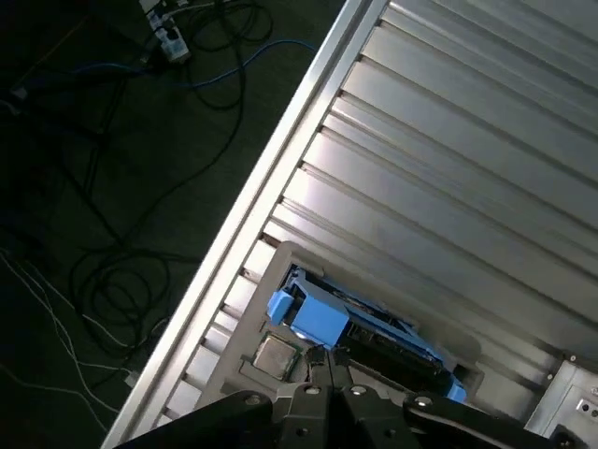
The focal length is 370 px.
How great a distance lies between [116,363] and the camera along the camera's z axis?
1196 millimetres

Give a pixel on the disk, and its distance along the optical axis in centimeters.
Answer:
(374,329), 21.1 centimeters

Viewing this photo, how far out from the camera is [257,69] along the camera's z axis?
1169mm

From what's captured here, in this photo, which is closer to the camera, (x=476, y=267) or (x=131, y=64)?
(x=476, y=267)

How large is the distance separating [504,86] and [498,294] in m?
0.200

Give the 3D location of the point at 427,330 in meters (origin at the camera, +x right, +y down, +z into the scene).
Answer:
(0.122, 0.097, 0.351)

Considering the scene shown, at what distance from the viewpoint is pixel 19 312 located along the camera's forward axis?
47.45 inches

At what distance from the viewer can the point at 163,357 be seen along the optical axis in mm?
361

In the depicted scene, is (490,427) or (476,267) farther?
(476,267)

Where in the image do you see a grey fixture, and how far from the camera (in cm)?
[245, 323], 35.1 cm

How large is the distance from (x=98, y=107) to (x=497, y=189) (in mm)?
1203

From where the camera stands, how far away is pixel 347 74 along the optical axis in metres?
0.358

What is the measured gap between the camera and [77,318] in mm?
1199

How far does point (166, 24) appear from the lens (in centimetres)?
114.6

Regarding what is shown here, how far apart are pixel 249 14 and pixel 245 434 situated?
1.307 m

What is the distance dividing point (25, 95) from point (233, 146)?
1.757 ft

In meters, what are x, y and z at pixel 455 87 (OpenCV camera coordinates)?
(0.151, -0.137, 0.355)

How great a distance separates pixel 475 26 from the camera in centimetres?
35.5

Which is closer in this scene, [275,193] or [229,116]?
[275,193]
